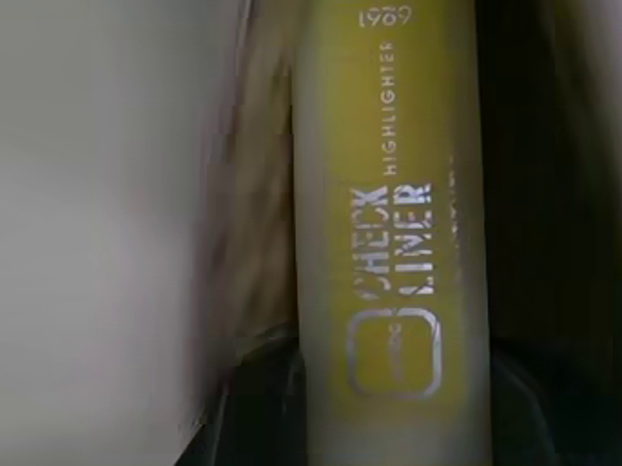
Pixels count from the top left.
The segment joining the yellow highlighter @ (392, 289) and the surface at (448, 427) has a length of 2 cm.
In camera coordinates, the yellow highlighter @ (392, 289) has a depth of 9 cm.
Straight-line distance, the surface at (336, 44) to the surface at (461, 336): 4 cm.
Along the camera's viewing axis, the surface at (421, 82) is 9 cm out.
